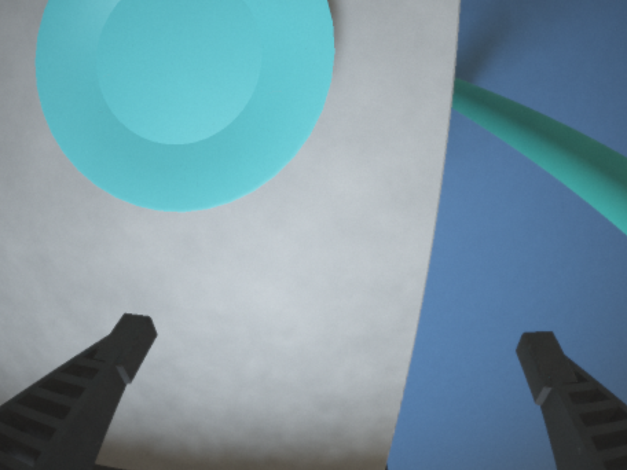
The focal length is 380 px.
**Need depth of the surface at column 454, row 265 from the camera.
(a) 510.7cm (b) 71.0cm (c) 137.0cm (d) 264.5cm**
c

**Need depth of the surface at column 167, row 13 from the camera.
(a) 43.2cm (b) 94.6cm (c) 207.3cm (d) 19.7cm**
d

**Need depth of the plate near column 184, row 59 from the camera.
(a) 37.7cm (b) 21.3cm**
b

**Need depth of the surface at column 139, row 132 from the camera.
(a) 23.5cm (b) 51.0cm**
a

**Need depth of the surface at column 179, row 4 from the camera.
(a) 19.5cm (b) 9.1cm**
a

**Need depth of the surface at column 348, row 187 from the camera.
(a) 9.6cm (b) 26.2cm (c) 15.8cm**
b

